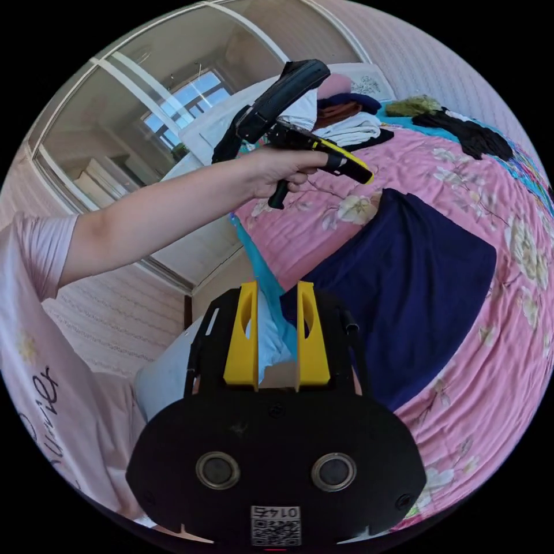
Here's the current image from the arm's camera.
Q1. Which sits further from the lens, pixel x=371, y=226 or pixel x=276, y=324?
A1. pixel x=276, y=324

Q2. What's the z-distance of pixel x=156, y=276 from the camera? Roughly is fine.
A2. 1.25m

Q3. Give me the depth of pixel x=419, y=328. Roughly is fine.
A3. 0.15m

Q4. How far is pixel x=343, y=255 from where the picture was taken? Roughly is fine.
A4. 0.26m

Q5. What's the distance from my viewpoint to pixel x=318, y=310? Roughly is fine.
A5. 0.09m

